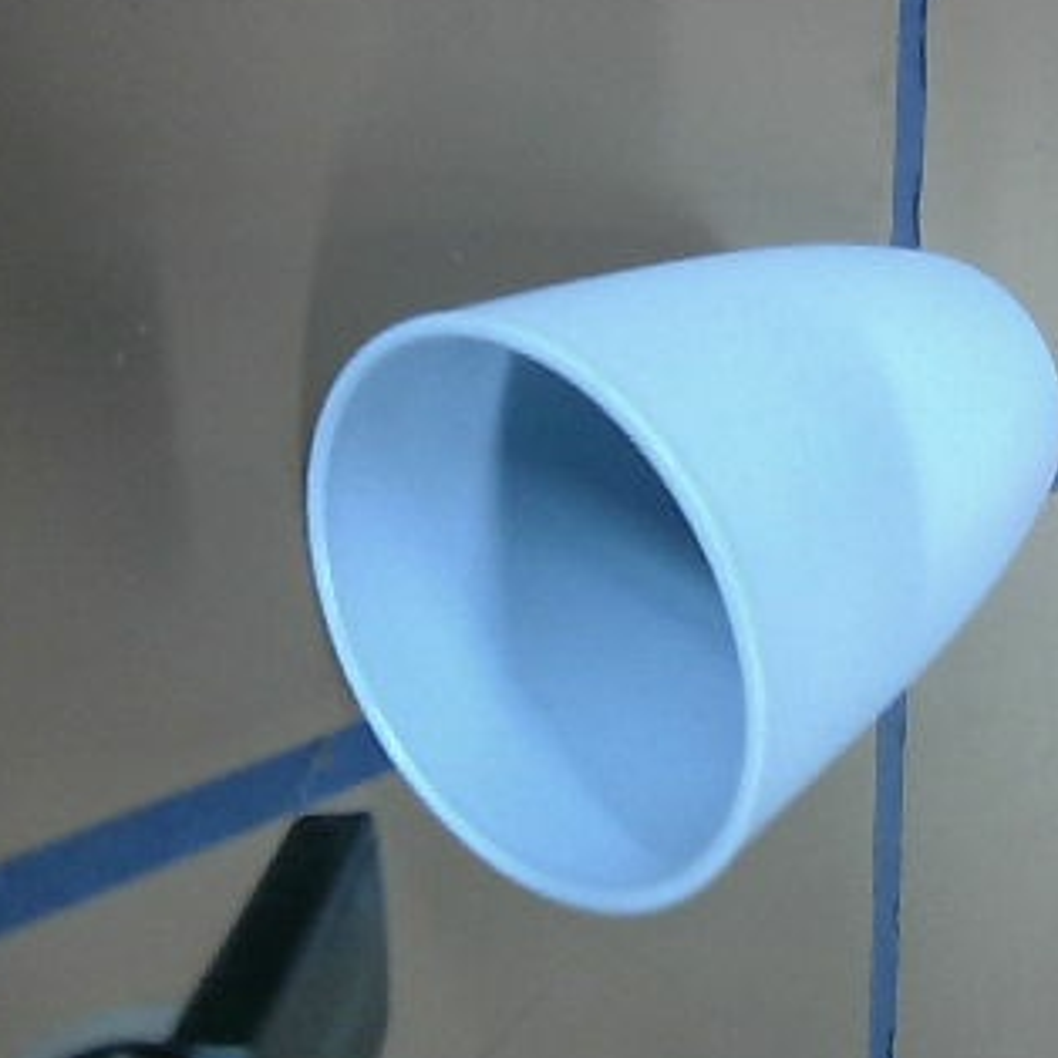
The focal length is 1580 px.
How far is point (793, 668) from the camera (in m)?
0.175
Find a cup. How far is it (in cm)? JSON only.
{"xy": [648, 527], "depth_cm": 23.8}
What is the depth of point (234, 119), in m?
0.179
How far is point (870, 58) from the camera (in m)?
0.278
